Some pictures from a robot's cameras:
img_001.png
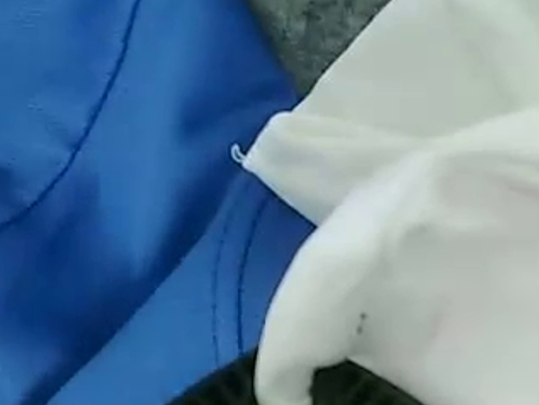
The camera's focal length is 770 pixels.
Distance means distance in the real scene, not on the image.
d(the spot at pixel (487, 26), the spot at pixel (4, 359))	122 mm
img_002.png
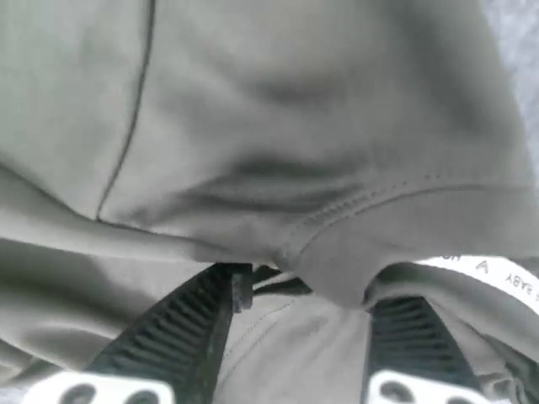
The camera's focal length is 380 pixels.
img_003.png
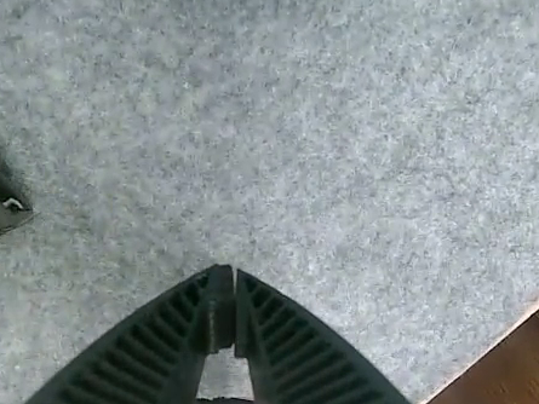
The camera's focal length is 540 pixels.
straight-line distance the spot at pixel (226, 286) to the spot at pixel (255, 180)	77 mm
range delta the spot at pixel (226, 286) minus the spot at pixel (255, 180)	-72 mm
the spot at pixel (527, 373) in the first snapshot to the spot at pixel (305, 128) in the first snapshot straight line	67 mm
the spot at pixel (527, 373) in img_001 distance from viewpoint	150 mm
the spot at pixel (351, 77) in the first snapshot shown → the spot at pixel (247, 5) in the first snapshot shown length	31 mm
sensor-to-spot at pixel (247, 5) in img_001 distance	176 mm
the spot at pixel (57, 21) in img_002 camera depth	84 mm
